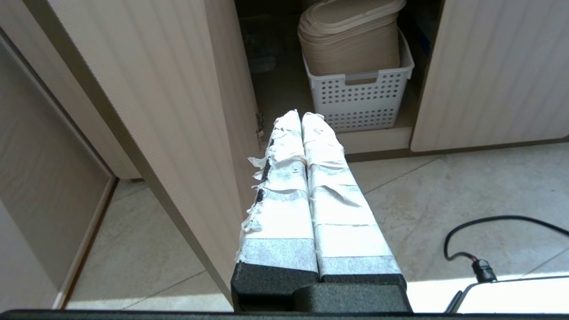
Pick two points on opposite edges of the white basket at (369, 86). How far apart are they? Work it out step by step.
Real size ≈ 24.2 cm
Opposite edges: (314, 103), (411, 74)
Apparent size = sqrt((411 - 314)^2 + (103 - 74)^2) = 101 px
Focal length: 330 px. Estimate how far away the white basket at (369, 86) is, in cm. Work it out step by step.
Distance from the camera = focal length * real size / apparent size = 330 * 24.2 / 101 = 79.1 cm
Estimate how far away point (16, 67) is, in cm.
67.0
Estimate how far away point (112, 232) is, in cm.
86.9
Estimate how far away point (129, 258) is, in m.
0.811
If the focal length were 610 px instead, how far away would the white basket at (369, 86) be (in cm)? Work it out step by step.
Distance from the camera = focal length * real size / apparent size = 610 * 24.2 / 101 = 146.2 cm
